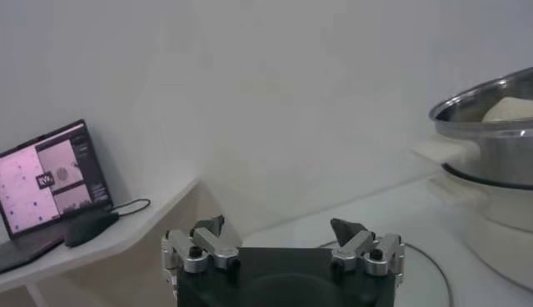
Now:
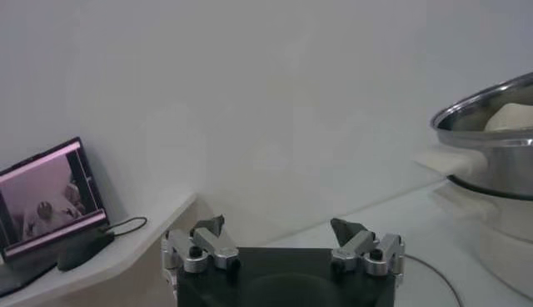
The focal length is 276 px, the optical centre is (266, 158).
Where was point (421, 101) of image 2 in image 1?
[422, 93]
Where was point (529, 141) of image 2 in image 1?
[522, 132]
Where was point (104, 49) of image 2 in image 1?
[109, 31]
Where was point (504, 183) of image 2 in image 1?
[495, 173]
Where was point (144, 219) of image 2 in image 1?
[147, 201]
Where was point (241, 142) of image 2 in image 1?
[243, 128]
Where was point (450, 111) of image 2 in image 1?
[448, 103]
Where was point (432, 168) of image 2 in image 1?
[429, 156]
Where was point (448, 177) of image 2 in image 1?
[442, 165]
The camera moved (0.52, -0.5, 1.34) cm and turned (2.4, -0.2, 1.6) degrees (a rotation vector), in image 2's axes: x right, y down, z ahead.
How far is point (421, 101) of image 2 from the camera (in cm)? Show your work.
In image 1: (422, 93)
Lens distortion: small
Corrected for the turn = (422, 93) rotated by (-2.4, 0.2, -1.6) degrees = (420, 101)
Parallax in x = 420 - 421 = -1 px, too small to triangulate
Estimated depth ~ 64.6 cm
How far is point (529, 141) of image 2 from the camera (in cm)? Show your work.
In image 1: (522, 132)
Lens distortion: small
Corrected for the turn = (522, 132) rotated by (-2.4, 0.2, -1.6) degrees = (522, 136)
Parallax in x = 522 - 529 = -7 px, too small to triangulate
Estimated depth ~ 24.8 cm
